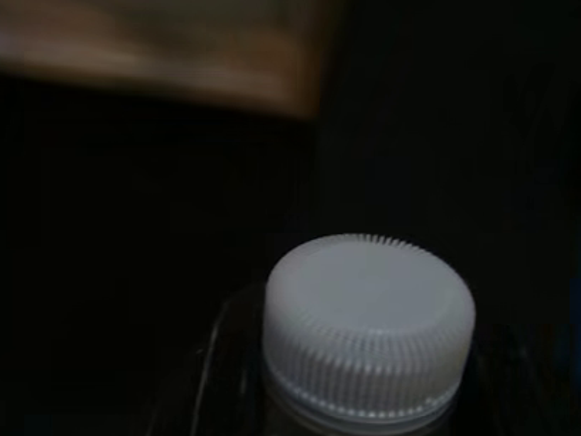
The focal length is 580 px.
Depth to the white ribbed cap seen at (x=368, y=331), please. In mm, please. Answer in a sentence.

Seen from the camera, the white ribbed cap seen at (x=368, y=331) lies at a depth of 67 millimetres.

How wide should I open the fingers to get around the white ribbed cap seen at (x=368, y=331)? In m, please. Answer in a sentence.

The width of the white ribbed cap seen at (x=368, y=331) is 0.026 metres.

